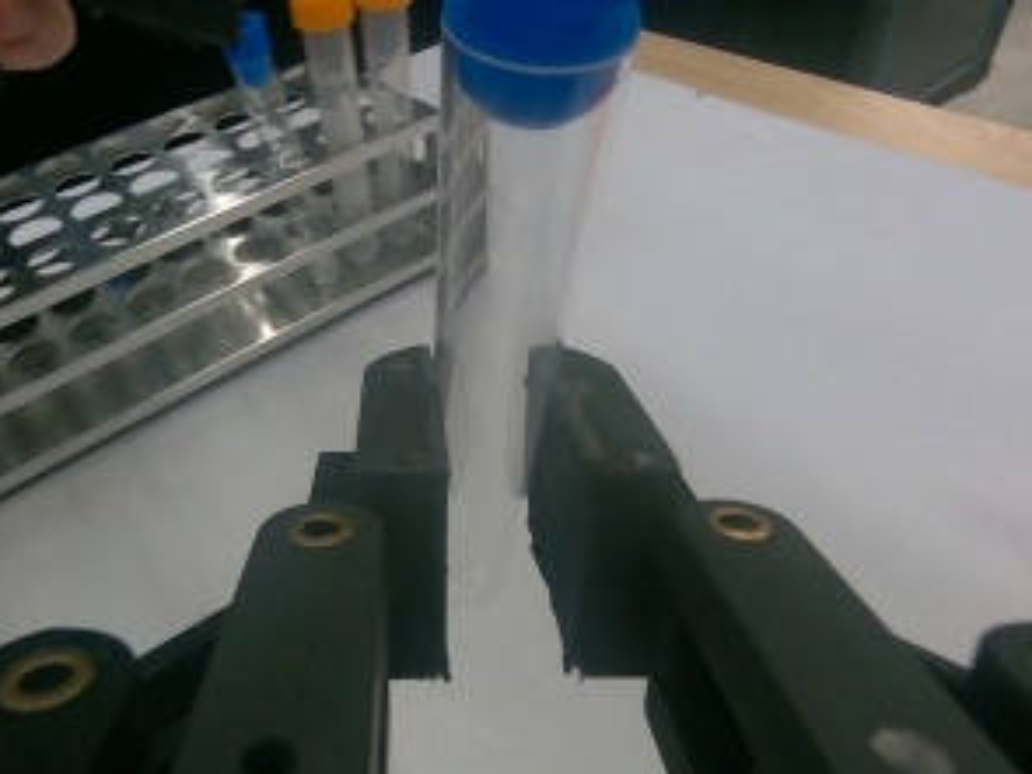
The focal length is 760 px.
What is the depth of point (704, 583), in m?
0.07
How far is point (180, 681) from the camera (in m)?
0.07
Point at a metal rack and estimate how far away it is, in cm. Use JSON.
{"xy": [124, 267], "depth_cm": 25.9}
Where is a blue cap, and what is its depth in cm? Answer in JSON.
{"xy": [264, 68], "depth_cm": 25.8}
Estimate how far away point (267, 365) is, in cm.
31.8
